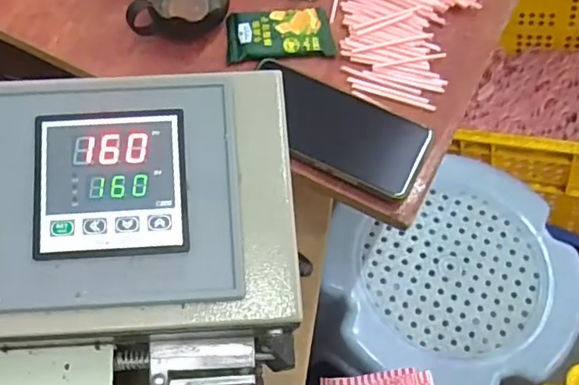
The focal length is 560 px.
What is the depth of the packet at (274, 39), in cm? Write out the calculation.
Endpoints: (226, 39), (332, 32)
True size ≈ 9.5 cm
Size in pixels = sqrt((332 - 226)^2 + (39 - 32)^2) = 106 px
Depth = focal length * true size / size in pixels = 560 * 9.5 / 106 = 50.2 cm
